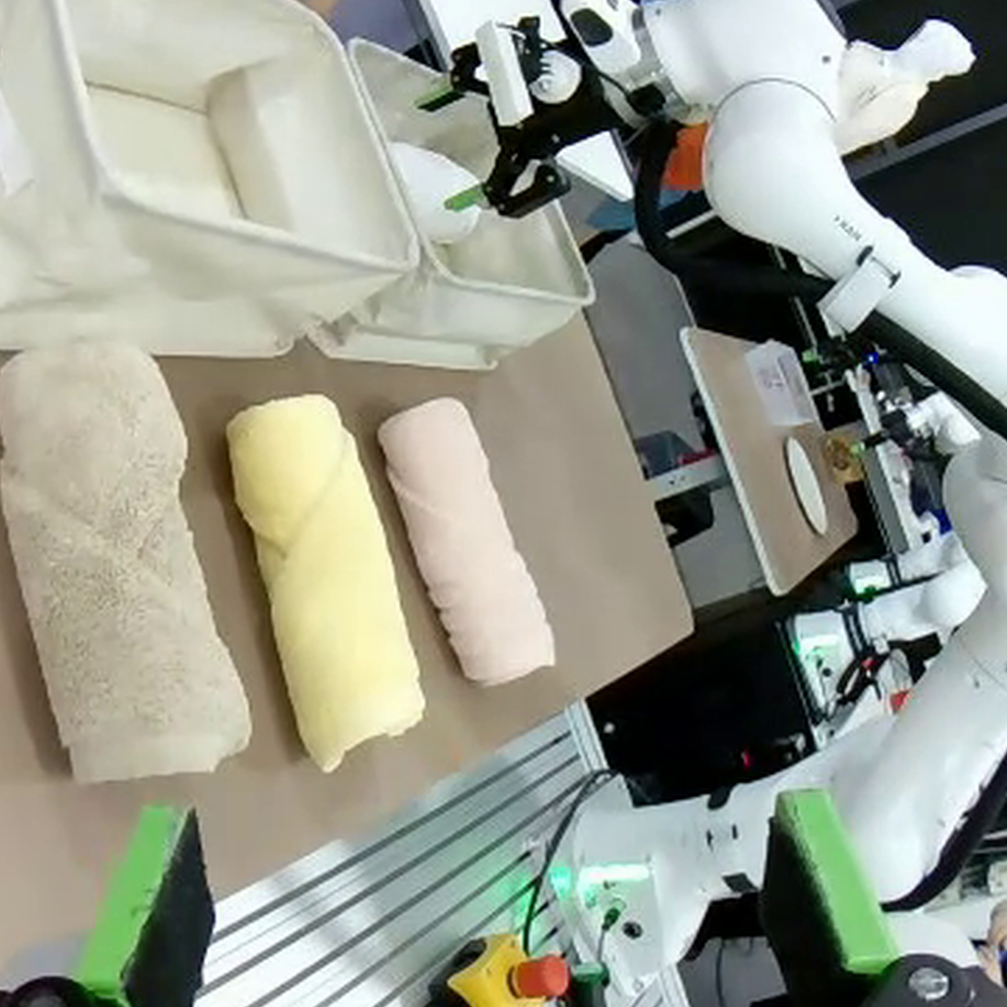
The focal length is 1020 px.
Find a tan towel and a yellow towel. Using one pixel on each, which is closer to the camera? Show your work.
Tan towel: at (144, 681), depth ≈ 42.2 cm
Yellow towel: at (297, 476), depth ≈ 58.5 cm
Compare the depths: 42.2 < 58.5
Closer to the camera: tan towel
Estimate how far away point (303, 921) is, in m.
0.736
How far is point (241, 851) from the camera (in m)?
0.528
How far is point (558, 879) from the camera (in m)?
1.021
